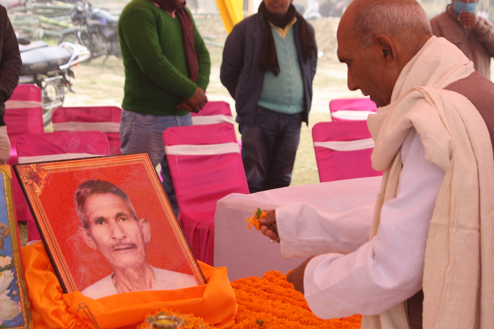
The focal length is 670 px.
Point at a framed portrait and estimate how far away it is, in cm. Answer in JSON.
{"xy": [109, 225], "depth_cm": 218.0}
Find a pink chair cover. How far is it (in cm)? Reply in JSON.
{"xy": [203, 181], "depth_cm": 359.2}
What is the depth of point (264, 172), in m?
4.398
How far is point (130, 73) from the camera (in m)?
3.772
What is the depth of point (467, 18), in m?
4.730
